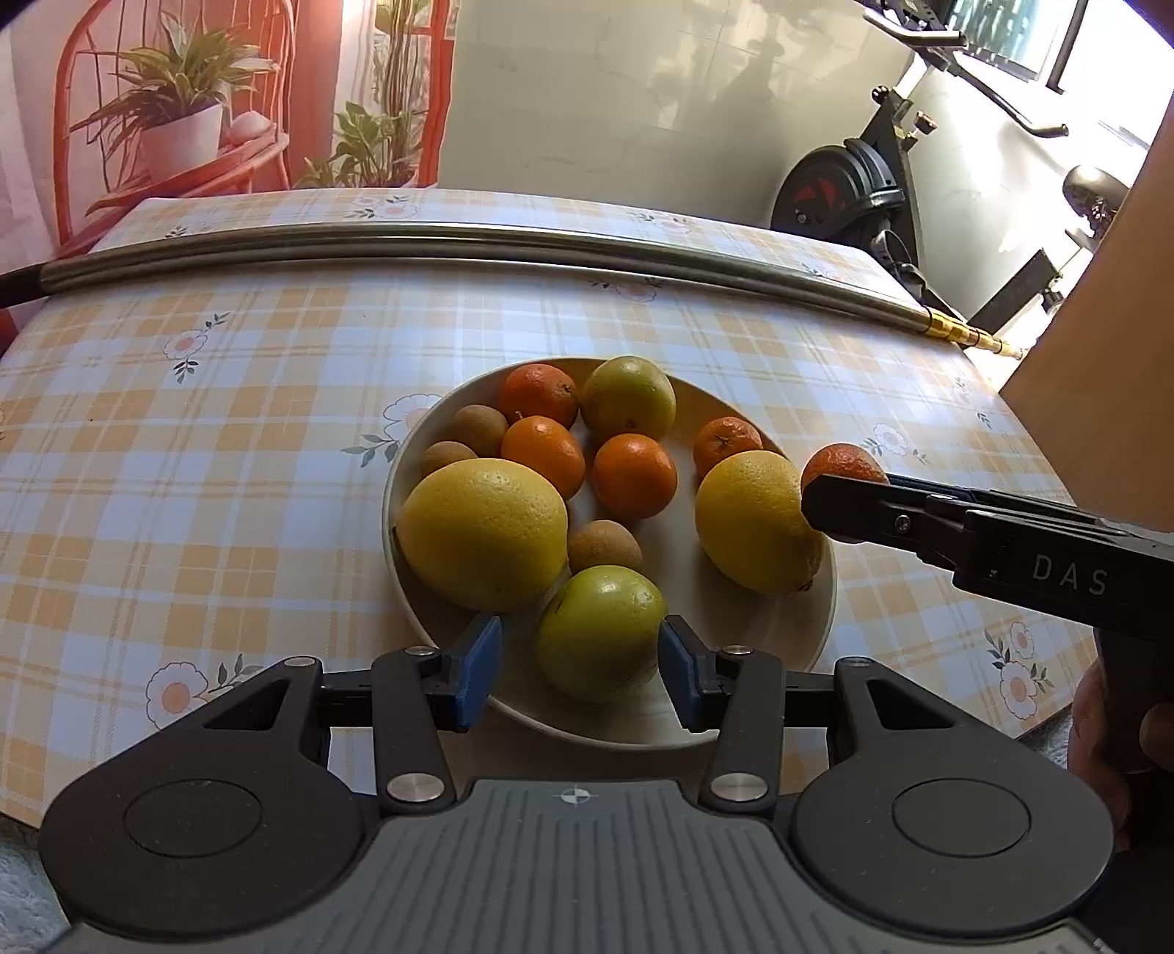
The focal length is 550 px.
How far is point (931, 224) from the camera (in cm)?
108.2
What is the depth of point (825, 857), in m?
0.045
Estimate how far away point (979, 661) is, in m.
0.239
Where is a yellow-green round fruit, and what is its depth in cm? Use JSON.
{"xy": [478, 528], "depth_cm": 17.5}
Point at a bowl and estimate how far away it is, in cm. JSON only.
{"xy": [792, 627], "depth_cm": 21.8}
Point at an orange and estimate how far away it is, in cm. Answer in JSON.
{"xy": [536, 442], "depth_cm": 22.4}
